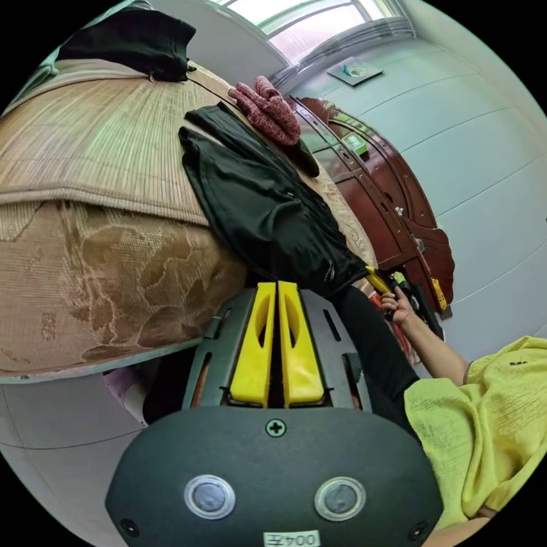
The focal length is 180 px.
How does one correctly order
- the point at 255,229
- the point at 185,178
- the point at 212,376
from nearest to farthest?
the point at 212,376
the point at 185,178
the point at 255,229

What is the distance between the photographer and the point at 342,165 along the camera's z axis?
1055 mm

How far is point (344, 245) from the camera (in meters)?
0.523

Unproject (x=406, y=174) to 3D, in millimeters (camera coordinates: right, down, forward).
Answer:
(923, -713, 946)

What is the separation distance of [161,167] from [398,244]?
1.079m

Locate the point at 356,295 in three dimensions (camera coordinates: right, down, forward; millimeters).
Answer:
(201, 51, 409)

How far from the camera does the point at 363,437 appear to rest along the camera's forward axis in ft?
0.121

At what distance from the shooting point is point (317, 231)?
1.252 feet

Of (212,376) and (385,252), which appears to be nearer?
(212,376)

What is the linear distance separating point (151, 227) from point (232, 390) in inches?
4.59

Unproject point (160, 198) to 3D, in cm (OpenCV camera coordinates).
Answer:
(-9.0, -6.1, 12.2)

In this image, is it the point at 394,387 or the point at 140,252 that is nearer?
the point at 140,252

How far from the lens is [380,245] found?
88.9 cm

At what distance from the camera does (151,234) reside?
0.357 feet

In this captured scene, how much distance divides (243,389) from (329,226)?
0.547m

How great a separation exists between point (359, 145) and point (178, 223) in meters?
1.520

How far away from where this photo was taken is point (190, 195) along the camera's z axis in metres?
0.154

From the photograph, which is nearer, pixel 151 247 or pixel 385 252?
pixel 151 247

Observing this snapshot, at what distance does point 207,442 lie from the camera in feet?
0.121

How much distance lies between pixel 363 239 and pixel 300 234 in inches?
27.98

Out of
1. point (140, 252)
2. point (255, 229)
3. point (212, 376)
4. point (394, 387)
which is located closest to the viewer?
point (212, 376)

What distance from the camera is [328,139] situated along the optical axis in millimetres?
1136

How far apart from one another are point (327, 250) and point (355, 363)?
334mm
